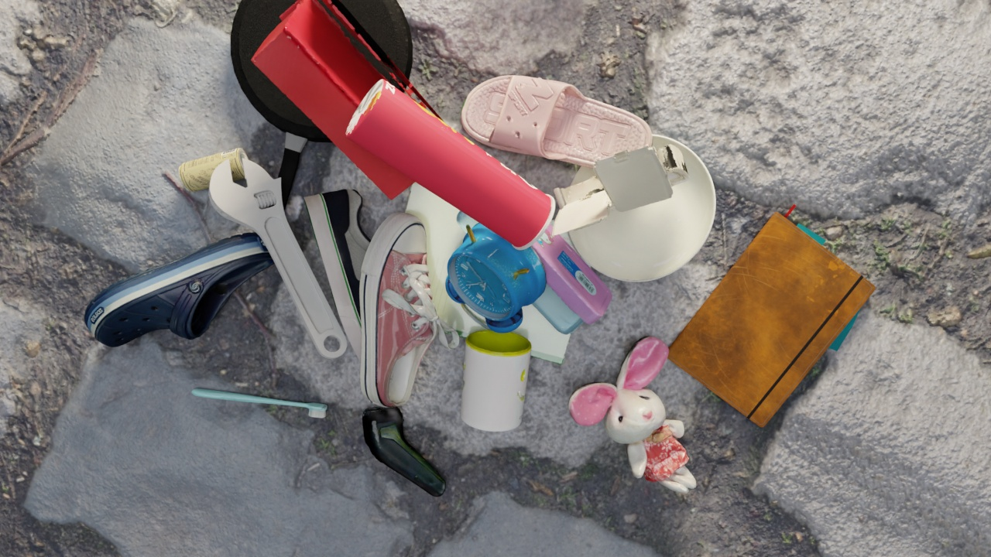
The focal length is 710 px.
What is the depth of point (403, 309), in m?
0.815
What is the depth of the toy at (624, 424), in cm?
90.7
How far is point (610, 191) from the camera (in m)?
0.742
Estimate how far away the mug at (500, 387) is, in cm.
89.5
